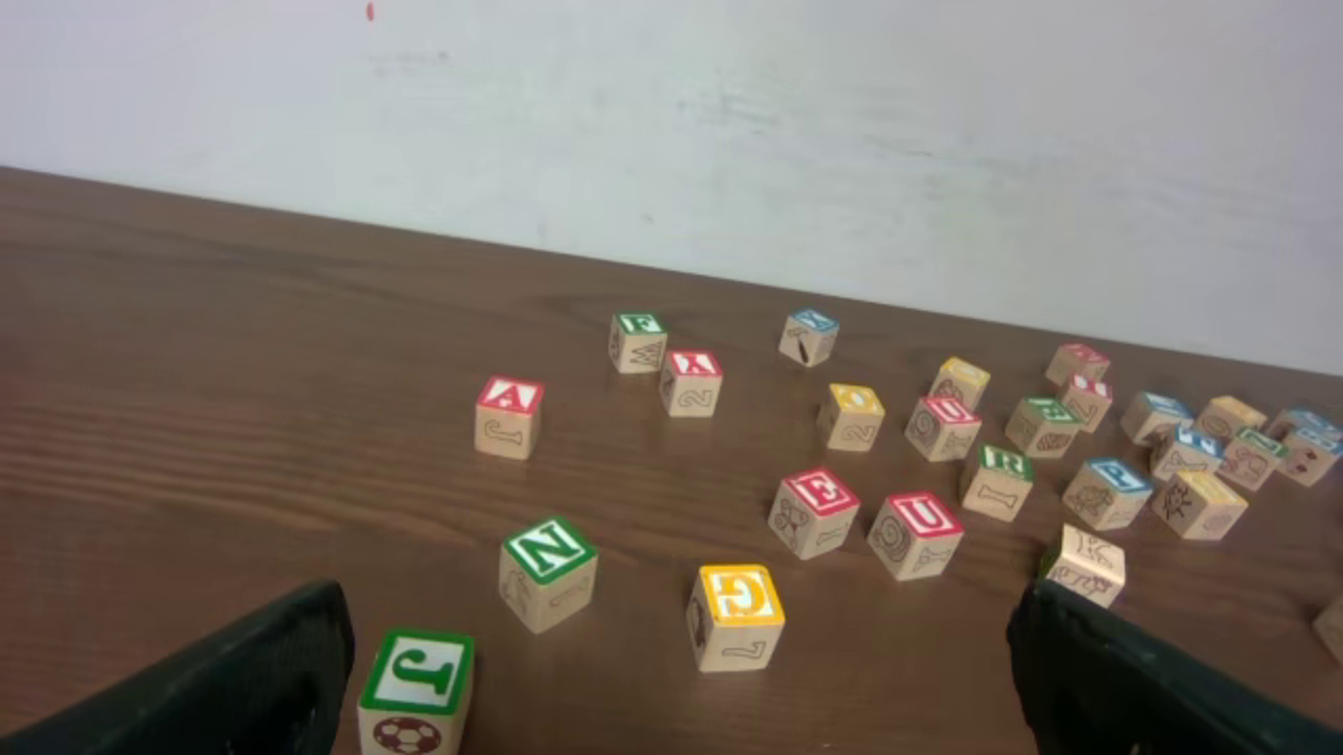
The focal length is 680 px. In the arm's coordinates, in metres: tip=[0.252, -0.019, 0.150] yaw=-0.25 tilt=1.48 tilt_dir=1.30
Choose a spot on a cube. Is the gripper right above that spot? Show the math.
Cube: pixel (548, 556)
Going straight down, the gripper lands: below the picture
Error right in the picture ≈ -0.025 m
Error up in the picture ≈ 0.132 m
Picture right, in the arm's axes = (cos(yaw), sin(yaw)) = (cos(-0.25), sin(-0.25)) = (0.969, -0.247)
Picture up, in the arm's axes = (-sin(yaw), cos(yaw)) = (0.247, 0.969)
Move = error right × picture right + error up × picture up = -0.025 × (0.969, -0.247) + 0.132 × (0.247, 0.969) = (0.008, 0.134) m
New position = tip + move = (0.252, -0.019) + (0.008, 0.134) = (0.260, 0.115) m
Length of the move = √(0.008² + 0.134²) = 0.134 m
Lined up (within 0.02 m)? 0.134 ≥ 0.02, so no
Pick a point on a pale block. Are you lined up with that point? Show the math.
Pale block: pixel (813, 512)
Going straight down, the gripper lands: below the picture
Error right in the picture ≈ 0.093 m
Error up in the picture ≈ 0.182 m
Picture right, in the arm's axes = (cos(yaw), sin(yaw)) = (cos(-0.25), sin(-0.25)) = (0.969, -0.247)
Picture up, in the arm's axes = (-sin(yaw), cos(yaw)) = (0.247, 0.969)
Move = error right × picture right + error up × picture up = 0.093 × (0.969, -0.247) + 0.182 × (0.247, 0.969) = (0.135, 0.153) m
New position = tip + move = (0.252, -0.019) + (0.135, 0.153) = (0.387, 0.134) m
Length of the move = √(0.135² + 0.153²) = 0.204 m
Lined up (within 0.02 m)? 0.204 ≥ 0.02, so no
